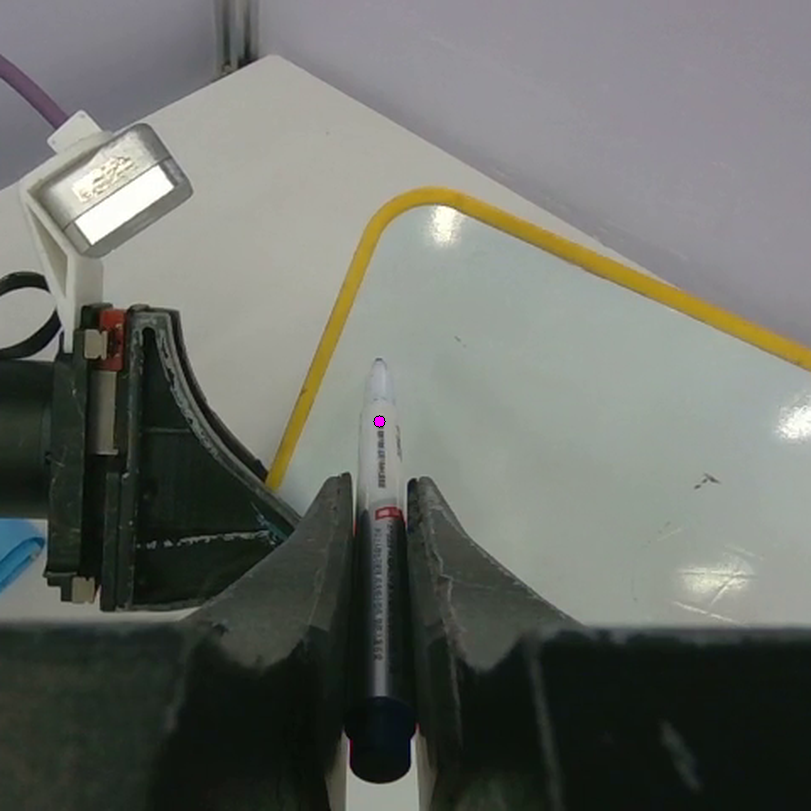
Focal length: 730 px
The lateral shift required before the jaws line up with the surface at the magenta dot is 0.1 cm left.
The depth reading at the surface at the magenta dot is 17.6 cm.
